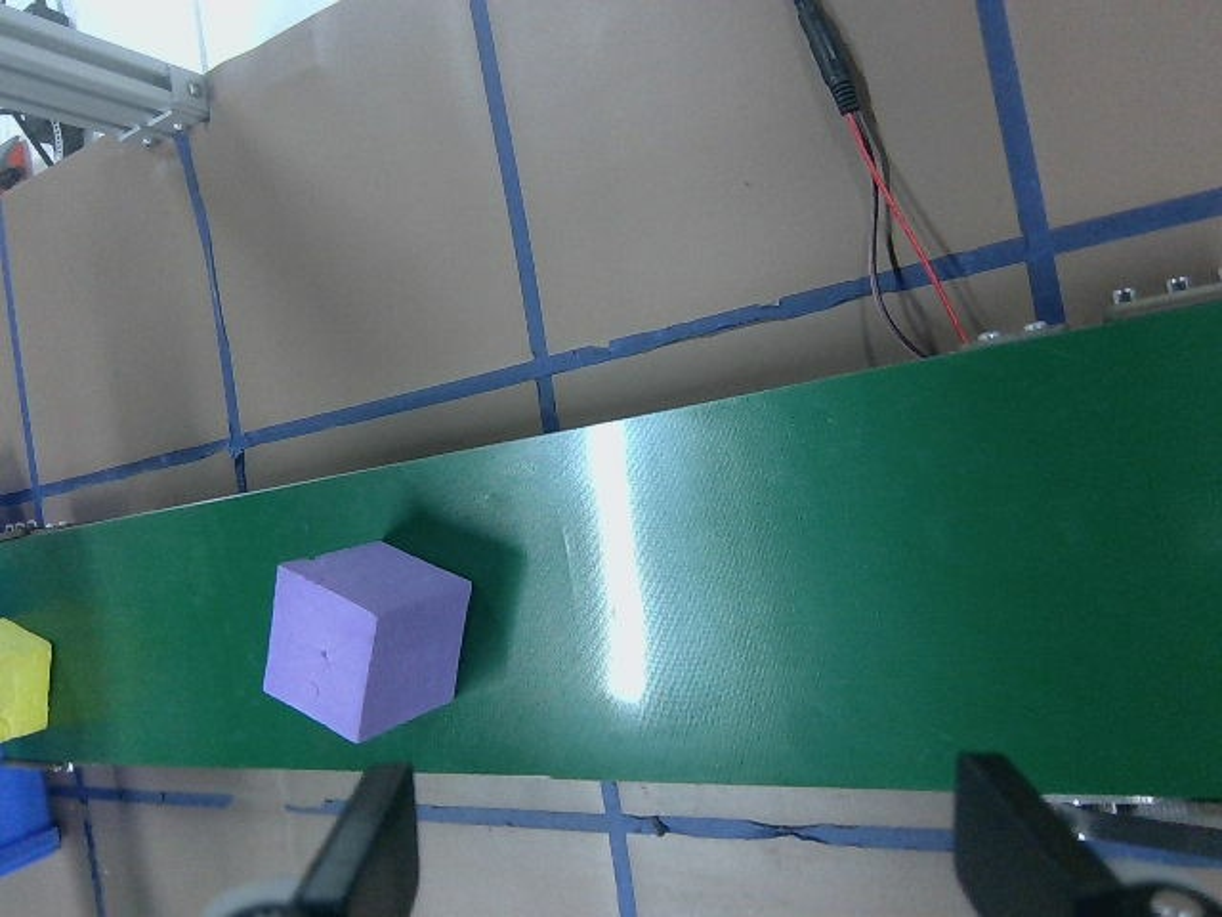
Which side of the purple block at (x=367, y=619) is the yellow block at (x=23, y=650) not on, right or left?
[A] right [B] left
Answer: A
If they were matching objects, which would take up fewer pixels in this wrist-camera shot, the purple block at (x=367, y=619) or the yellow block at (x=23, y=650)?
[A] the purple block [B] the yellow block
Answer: B
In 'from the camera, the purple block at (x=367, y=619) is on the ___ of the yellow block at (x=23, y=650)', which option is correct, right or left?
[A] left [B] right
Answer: B
